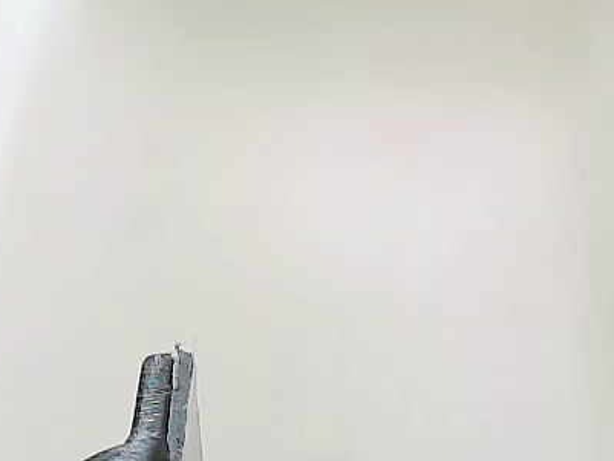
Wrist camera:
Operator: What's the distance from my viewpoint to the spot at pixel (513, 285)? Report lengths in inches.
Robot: 14.2 in
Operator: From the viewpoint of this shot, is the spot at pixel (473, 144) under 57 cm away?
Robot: yep
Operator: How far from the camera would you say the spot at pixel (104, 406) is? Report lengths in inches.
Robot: 13.4 in
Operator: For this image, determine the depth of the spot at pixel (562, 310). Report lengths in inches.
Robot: 14.2 in
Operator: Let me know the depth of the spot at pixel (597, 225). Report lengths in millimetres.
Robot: 369 mm
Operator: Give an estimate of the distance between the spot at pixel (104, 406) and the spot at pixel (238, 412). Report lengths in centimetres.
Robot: 4.4 cm
